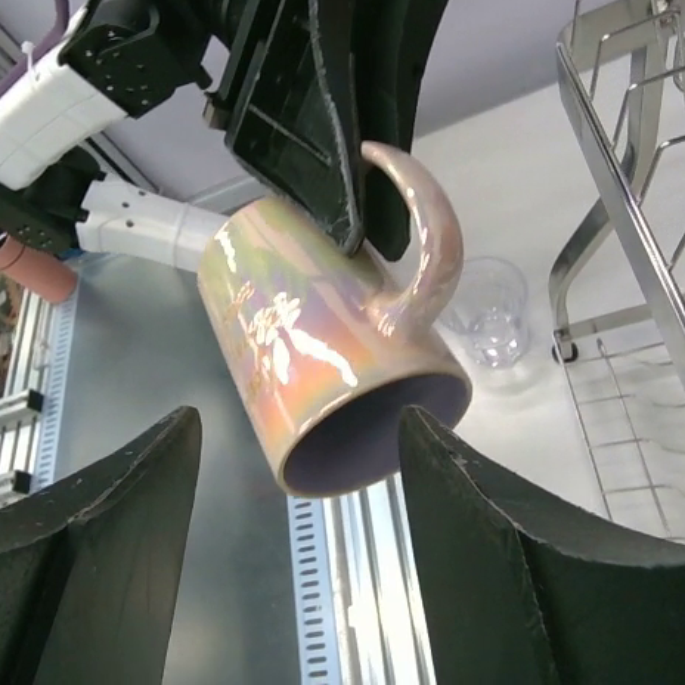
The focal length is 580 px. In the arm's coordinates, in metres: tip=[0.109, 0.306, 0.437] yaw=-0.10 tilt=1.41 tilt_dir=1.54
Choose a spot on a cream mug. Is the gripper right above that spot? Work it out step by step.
Cream mug: at (331, 349)
Going straight down, the gripper lands at: (496, 589)
Gap right in the picture ≈ -0.005 m
Gap up in the picture ≈ 0.040 m
Picture right, in the arm's axes = (cos(yaw), sin(yaw)) = (cos(-0.10), sin(-0.10)) = (0.995, -0.100)
Picture up, in the arm's axes = (-sin(yaw), cos(yaw)) = (0.100, 0.995)
Move = gap right * picture right + gap up * picture up = -0.005 * (0.995, -0.100) + 0.040 * (0.100, 0.995) = (-0.001, 0.040) m
New position = tip + move = (0.109, 0.306) + (-0.001, 0.040) = (0.108, 0.346) m
Length of the move = sqrt((-0.001)^2 + 0.040^2) = 0.040 m
Lined up (within 0.02 m)? 0.040 >= 0.02, so no
